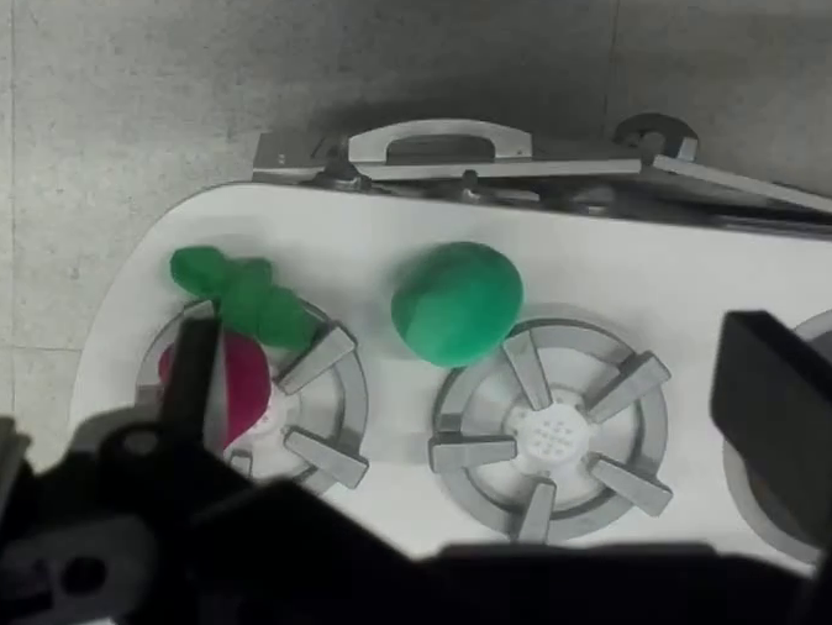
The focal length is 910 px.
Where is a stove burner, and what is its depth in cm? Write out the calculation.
Location: (551, 418)
Opposite edges: (434, 431), (666, 428)
Size in the image = √((666 - 434)² + (431 - 428)²) = 232 px
Real size ≈ 13.4 cm
Distance from the camera = focal length · real size / size in the image = 910 · 13.4 / 232 = 52.6 cm
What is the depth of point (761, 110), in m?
0.977
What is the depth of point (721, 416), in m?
0.161
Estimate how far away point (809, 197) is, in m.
0.593
